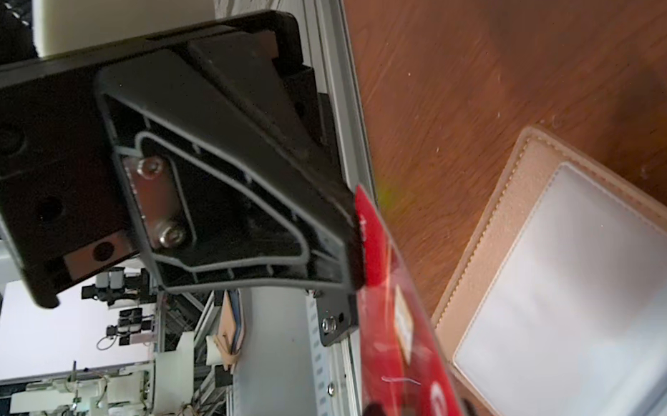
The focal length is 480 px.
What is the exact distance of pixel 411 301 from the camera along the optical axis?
0.099 m

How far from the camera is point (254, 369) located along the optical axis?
0.683 meters

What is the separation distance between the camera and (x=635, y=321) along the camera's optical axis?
0.141 meters

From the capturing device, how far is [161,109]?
127 mm

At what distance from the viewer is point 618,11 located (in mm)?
155

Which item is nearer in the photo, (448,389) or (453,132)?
(448,389)

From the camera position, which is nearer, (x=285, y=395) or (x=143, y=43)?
(x=143, y=43)

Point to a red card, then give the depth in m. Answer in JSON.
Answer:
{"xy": [403, 328], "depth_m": 0.099}

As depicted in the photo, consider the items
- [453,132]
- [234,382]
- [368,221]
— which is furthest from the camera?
[234,382]

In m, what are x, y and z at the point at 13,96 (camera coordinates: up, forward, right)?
(0.028, 0.137, -0.079)

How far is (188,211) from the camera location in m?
0.159

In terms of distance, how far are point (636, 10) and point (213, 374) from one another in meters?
0.791

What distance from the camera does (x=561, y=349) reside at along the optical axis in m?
0.165

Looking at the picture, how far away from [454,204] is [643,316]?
0.419ft

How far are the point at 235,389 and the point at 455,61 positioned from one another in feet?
2.174

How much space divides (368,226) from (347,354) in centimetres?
30.2

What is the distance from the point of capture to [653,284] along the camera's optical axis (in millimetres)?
133

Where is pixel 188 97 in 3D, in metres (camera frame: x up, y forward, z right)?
(0.027, 0.127, -0.035)
